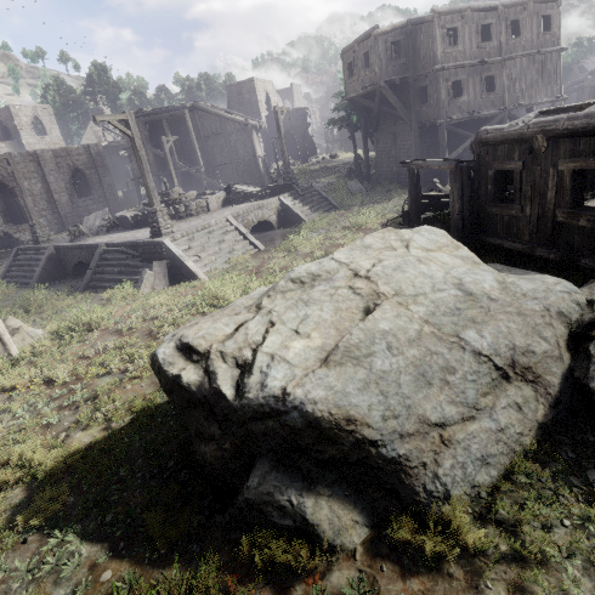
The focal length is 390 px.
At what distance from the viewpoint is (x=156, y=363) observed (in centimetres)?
530

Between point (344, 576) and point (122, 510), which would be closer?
point (344, 576)

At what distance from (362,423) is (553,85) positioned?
29.0 m

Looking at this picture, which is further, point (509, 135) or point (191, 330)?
point (509, 135)

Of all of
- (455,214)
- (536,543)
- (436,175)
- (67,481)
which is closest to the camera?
(536,543)

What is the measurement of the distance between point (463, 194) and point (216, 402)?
10013 mm

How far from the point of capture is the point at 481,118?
25005 mm

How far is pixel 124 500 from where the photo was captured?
5.43m

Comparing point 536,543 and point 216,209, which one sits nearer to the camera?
point 536,543

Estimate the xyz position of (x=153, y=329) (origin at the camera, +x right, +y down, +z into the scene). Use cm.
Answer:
(-388, 84, 1064)

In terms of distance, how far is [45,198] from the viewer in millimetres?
35245

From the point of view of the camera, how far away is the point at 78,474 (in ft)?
20.0

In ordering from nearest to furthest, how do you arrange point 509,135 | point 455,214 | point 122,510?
1. point 122,510
2. point 509,135
3. point 455,214

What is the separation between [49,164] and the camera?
34934 mm

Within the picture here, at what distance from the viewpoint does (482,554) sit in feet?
12.8

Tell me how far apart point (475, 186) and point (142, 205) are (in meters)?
19.2

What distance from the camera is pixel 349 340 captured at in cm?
495

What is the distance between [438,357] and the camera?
506cm

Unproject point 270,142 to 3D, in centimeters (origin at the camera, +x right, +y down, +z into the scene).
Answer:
(-364, -2085, 5099)

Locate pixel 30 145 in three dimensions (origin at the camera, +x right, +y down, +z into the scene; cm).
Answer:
(-3819, -2198, 5515)

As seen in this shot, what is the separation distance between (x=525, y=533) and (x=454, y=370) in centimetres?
177

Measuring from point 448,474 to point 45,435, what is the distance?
21.0 ft

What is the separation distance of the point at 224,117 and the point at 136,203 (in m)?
15.9
